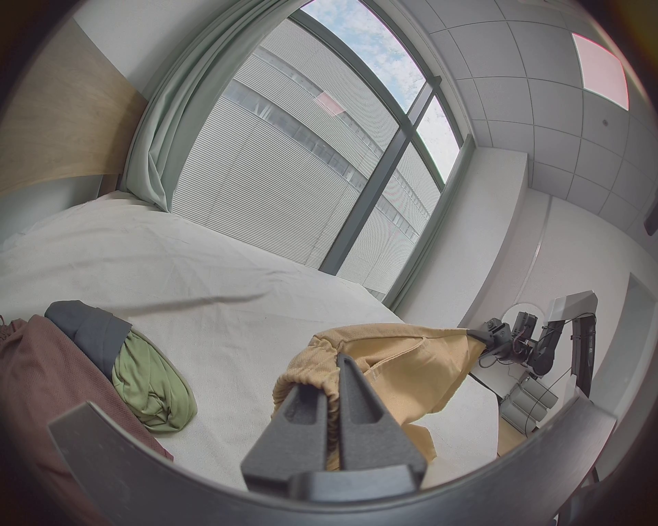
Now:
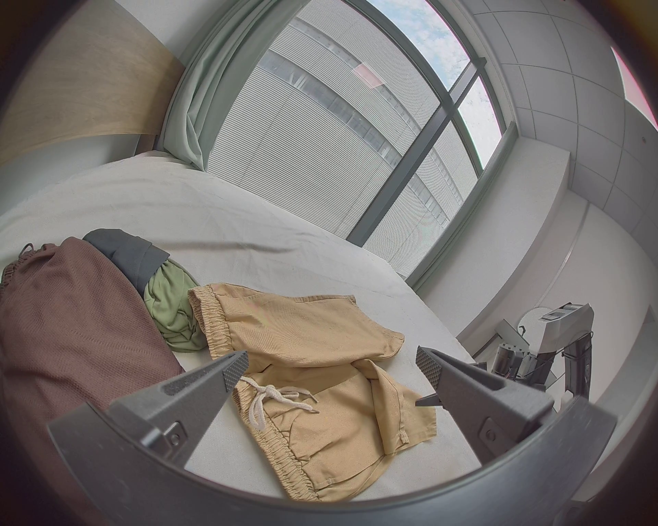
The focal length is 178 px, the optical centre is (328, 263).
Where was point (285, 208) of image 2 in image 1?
[255, 242]
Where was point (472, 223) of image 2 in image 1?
[441, 234]
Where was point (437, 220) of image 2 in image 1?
[406, 235]
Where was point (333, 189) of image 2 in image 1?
[302, 219]
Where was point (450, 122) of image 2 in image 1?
[410, 143]
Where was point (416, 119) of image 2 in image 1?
[377, 142]
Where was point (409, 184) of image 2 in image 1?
[377, 205]
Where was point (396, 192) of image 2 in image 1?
[365, 215]
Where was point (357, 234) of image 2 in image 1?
[331, 261]
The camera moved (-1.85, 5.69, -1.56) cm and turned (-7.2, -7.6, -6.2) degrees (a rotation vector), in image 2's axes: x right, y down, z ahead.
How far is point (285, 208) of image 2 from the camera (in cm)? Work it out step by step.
Same point in image 1: (255, 242)
Lens distortion: small
Corrected for the turn = (255, 242) rotated by (7.2, 7.6, 6.2) degrees = (284, 214)
Parallax in y = 214 − 208 = 6 px, too small to triangulate
Depth ≈ 120.9 cm
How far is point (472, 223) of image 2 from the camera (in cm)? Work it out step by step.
Same point in image 1: (441, 234)
Lens distortion: too large to triangulate
Depth ≈ 170.2 cm
